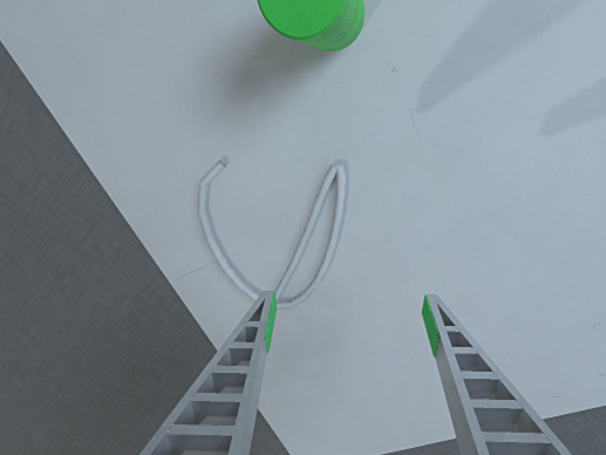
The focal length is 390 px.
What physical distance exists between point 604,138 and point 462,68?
0.249ft

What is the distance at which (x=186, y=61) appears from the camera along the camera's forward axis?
0.716 ft

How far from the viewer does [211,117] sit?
0.741 feet

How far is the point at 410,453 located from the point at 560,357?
12.8cm

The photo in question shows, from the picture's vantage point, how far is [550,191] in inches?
7.66

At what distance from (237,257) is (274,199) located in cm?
4.8

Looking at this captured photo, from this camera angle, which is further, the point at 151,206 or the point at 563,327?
the point at 151,206

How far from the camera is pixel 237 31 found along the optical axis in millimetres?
206

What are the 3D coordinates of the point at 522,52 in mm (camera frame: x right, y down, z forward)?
(101, -81, 178)

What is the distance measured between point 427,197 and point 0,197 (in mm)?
283

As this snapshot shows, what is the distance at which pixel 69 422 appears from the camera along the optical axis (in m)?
0.356

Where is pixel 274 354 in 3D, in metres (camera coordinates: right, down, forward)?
(-0.020, 0.090, 0.274)

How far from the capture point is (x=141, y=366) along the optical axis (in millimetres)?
310

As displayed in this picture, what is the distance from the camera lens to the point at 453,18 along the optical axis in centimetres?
18.1

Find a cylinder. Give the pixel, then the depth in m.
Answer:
(311,2), 0.135 m

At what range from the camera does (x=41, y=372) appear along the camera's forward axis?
1.115ft

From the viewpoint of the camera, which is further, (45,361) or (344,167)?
(45,361)
